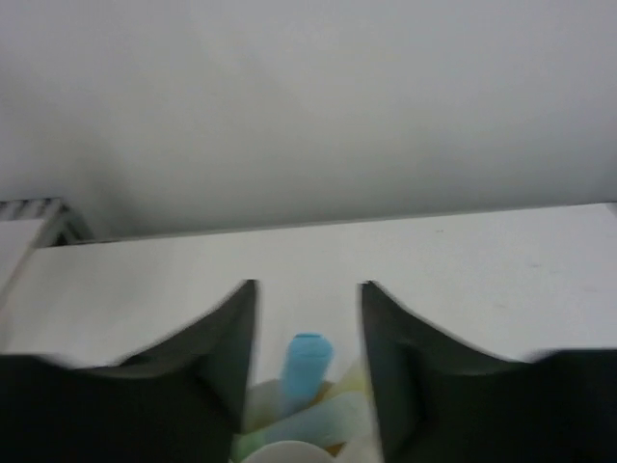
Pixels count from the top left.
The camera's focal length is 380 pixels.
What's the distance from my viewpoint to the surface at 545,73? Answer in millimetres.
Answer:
444 millimetres.
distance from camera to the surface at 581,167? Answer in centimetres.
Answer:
54.4 centimetres.
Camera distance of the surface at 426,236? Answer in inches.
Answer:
17.1 inches.
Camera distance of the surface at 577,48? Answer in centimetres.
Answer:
42.7 centimetres.
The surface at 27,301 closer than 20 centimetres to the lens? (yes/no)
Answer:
No.
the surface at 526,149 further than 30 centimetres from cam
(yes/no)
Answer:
Yes.
